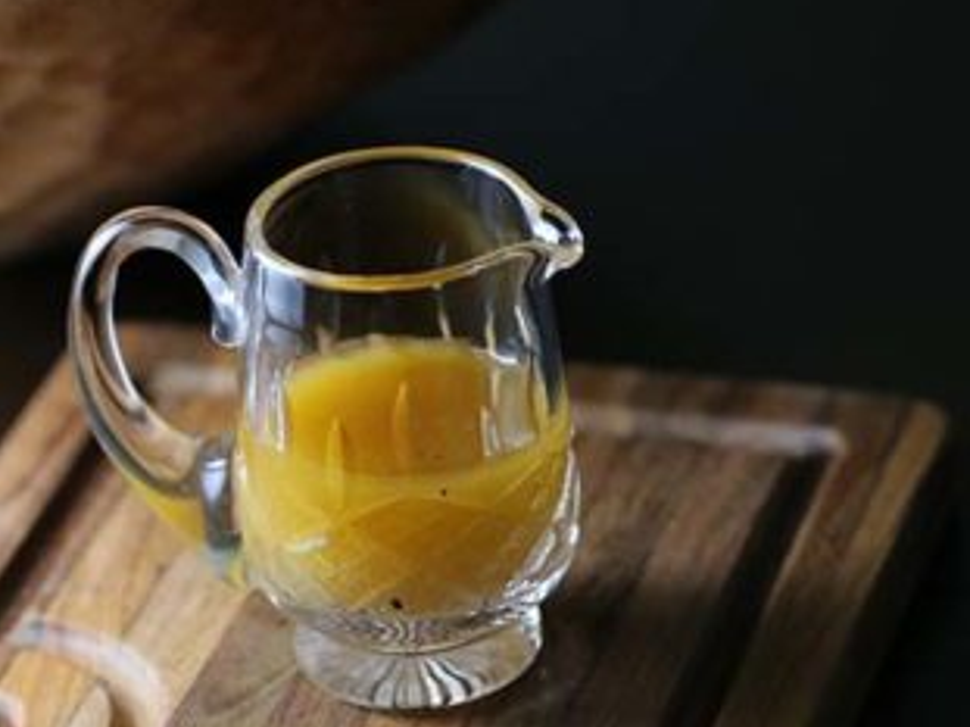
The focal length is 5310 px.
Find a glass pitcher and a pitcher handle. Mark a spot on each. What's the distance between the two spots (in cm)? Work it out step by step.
Glass pitcher: pixel (369, 416), depth ≈ 95.8 cm
Pitcher handle: pixel (116, 385), depth ≈ 100.9 cm
Gap in the image plane ≈ 4.9 cm
Depth gap = 100.9 − 95.8 = 5.1 cm
Total distance = √(gap in the image plane² + depth gap²) = √(4.9² + 5.1²) = 7.1 cm
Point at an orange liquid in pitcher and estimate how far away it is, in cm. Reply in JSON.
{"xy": [403, 478], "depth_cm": 95.5}
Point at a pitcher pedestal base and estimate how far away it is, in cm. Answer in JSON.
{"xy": [422, 669], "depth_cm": 99.2}
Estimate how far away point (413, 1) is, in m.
1.11
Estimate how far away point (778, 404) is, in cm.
107.6
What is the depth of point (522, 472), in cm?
96.5
